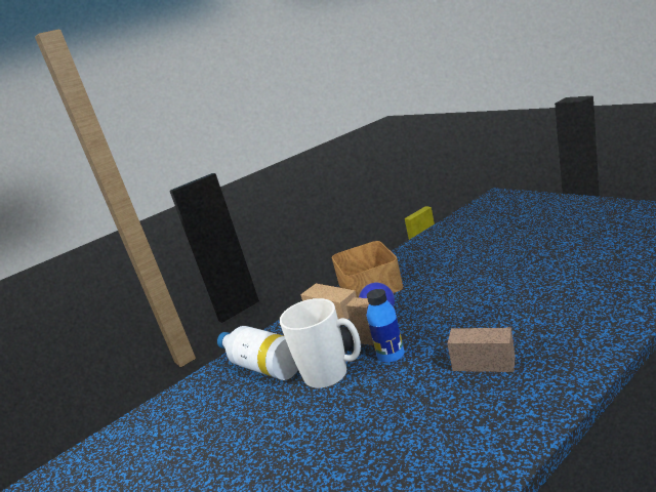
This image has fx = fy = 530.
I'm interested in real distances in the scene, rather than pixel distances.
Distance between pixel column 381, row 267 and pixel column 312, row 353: 11.4 inches
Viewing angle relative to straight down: 68 degrees
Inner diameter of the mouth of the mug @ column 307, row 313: 3.3 inches
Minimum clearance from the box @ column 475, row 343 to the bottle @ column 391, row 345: 3.4 inches
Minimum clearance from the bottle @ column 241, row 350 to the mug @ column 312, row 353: 0.3 inches
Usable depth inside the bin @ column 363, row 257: 2.5 inches
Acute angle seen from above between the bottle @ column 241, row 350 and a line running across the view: 39 degrees
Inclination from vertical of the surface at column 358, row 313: 0 degrees
